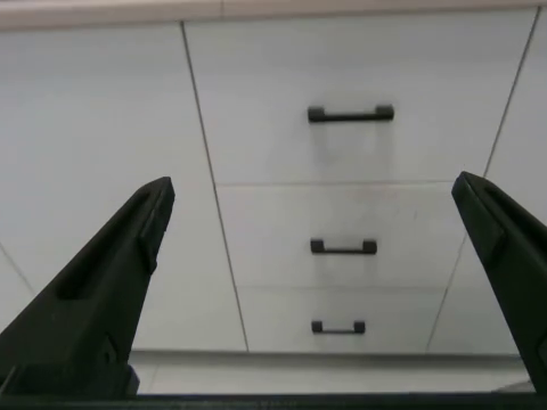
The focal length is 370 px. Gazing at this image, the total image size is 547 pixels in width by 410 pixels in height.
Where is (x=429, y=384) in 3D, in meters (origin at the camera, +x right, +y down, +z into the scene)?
(0.335, 0.386, 0.775)

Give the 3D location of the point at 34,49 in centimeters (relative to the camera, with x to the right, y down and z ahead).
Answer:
(-26.7, -17.4, 42.8)

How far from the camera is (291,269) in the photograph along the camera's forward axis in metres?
0.615

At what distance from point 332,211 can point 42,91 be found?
0.399 m

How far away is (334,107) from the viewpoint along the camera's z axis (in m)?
0.450

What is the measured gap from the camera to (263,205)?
541 millimetres

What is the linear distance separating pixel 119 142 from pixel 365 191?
337 mm

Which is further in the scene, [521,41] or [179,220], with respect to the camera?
[179,220]

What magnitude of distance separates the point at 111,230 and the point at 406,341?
74.4cm

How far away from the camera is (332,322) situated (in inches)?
27.43

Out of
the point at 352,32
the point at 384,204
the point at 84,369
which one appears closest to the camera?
the point at 84,369

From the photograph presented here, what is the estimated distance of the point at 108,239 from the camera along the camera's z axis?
0.099 meters

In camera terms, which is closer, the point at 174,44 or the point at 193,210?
the point at 174,44

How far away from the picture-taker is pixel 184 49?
0.418 metres

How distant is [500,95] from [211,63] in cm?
34.2

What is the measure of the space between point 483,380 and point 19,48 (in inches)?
38.61

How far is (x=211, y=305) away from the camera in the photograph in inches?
26.78

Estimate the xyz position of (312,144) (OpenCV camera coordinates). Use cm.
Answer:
(5.1, -7.8, 48.0)

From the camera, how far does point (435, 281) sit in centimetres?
61.9

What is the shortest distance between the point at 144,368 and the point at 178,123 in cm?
61.9

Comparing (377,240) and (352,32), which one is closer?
(352,32)

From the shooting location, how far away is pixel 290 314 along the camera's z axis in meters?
0.687

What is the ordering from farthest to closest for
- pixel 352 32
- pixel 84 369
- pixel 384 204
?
pixel 384 204
pixel 352 32
pixel 84 369
